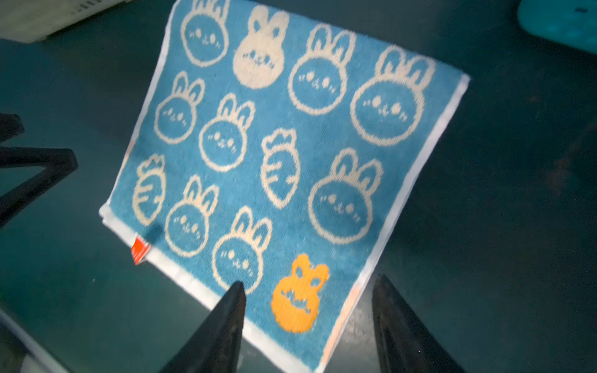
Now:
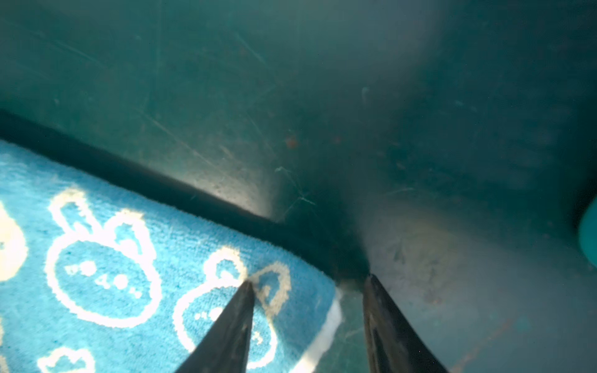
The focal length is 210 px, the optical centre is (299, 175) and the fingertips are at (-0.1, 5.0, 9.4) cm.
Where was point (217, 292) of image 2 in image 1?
[379, 84]
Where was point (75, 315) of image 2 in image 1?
[295, 106]
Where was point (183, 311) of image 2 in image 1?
[357, 100]
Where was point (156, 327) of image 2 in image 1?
[339, 112]
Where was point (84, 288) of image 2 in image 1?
[304, 89]
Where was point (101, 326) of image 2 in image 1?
[307, 113]
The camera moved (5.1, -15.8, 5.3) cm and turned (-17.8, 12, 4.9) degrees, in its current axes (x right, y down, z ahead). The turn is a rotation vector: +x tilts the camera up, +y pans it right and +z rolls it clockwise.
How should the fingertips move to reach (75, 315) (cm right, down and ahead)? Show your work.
Same point in image 1: (295, 106)
Lens distortion: small
Corrected for the turn = (295, 106) rotated by (17.8, -12, -4.9) degrees = (235, 21)
Shift in y = 21 - 315 = -294 px
Pixels from centre = 21 - 175 = -154 px
Depth = (focal length · move down - pixels from centre · move ahead) / shift = (210 · (-15.8) - (-154) · 5.3) / (-294) = (-3318 - (-816.2)) / (-294) = -2501.8 / (-294) = 8.5 cm
Right of the camera ≈ -9.1 cm
Down from the camera ≈ 5.4 cm
Offset = (right, down, depth) - fingertips = (-9.1, 5.4, 8.5) - (-0.1, 5.0, 9.4) = (-9.0, 0.4, -0.9) cm
Between the fingers? no
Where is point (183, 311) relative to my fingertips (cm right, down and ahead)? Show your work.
Same point in image 1: (357, 100)
Lens distortion: small
Corrected for the turn = (357, 100) rotated by (17.8, -12, -4.9) degrees = (307, 15)
Shift in y = 15 - 311 = -296 px
Pixels from centre = 15 - 175 = -160 px
Depth = (focal length · move down - pixels from centre · move ahead) / shift = (210 · (-15.8) - (-160) · 5.3) / (-296) = (-3318 - (-848)) / (-296) = -2470 / (-296) = 8.3 cm
Right of the camera ≈ -4.6 cm
Down from the camera ≈ 5.1 cm
Offset = (right, down, depth) - fingertips = (-4.6, 5.1, 8.3) - (-0.1, 5.0, 9.4) = (-4.5, 0.1, -1.1) cm
Between the fingers? maybe
